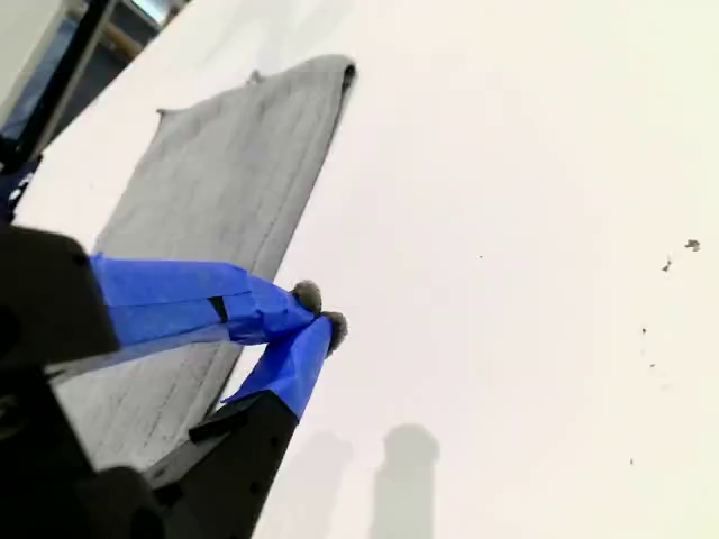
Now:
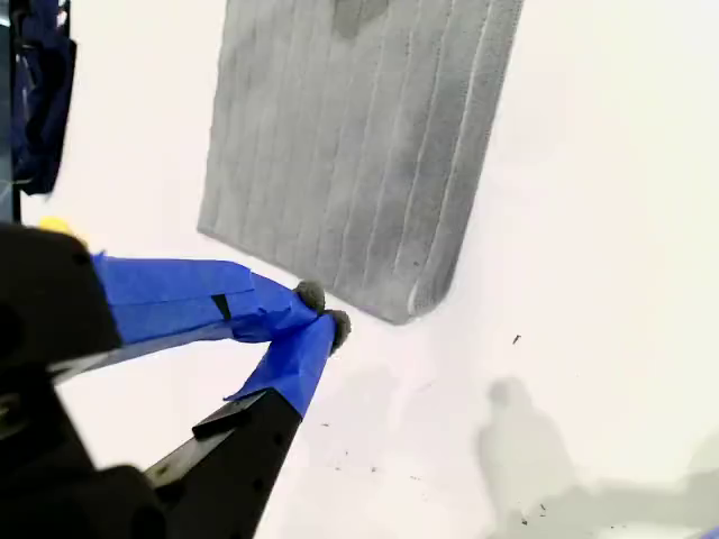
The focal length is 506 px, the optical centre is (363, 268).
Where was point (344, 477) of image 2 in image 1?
out of view
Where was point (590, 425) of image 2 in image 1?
out of view
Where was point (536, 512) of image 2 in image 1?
out of view
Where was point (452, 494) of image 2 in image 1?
out of view
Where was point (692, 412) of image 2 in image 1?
out of view
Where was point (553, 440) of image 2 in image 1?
out of view
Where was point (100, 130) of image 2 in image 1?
out of view
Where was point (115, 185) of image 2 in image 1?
out of view
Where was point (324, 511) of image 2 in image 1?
out of view
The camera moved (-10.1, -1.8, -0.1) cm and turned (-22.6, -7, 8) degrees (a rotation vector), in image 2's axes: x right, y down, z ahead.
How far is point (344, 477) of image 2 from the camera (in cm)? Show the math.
Same point in image 1: out of view, so can't triangulate
Estimated depth: about 27.2 cm
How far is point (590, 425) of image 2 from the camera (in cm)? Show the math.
Same point in image 1: out of view, so can't triangulate
Estimated depth: about 19.7 cm
